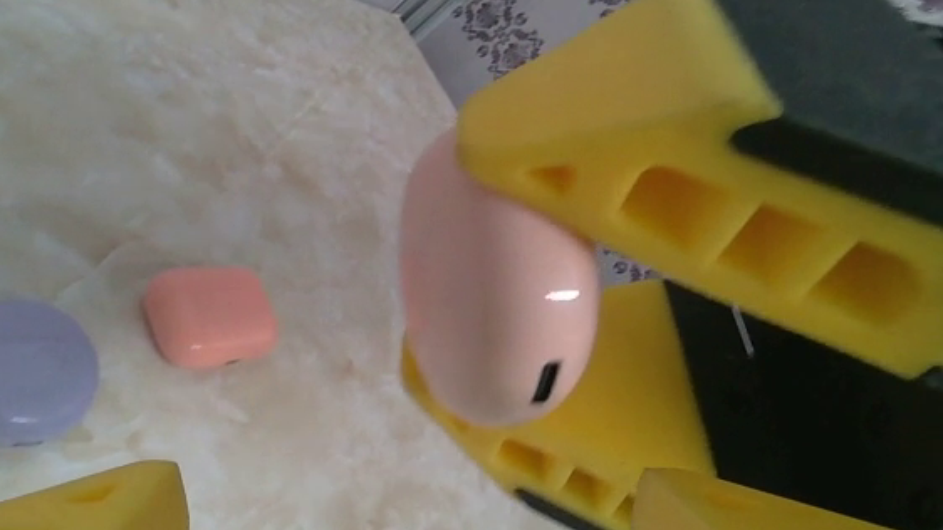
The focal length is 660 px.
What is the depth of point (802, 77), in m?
0.066
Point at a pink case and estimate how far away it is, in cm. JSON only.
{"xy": [492, 294], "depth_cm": 8.9}
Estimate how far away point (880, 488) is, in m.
0.106
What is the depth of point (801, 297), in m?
0.077
